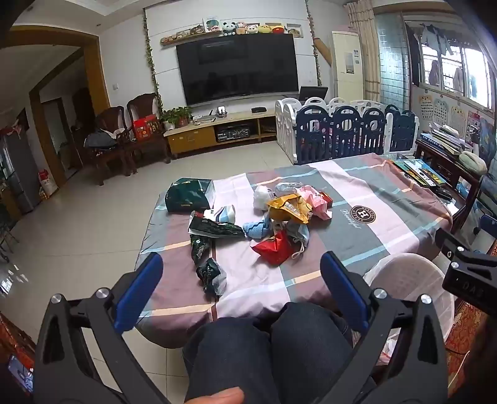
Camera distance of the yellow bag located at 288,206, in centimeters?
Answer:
around 39.9 centimeters
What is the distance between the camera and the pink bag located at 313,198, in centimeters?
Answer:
around 48.0 centimeters
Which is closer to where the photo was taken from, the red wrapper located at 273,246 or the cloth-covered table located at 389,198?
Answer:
the red wrapper
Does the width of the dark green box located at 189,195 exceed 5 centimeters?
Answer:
yes
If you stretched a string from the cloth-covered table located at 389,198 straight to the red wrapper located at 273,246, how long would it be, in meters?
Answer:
around 0.457 meters
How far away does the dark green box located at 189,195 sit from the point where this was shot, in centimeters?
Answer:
around 59.3 centimeters
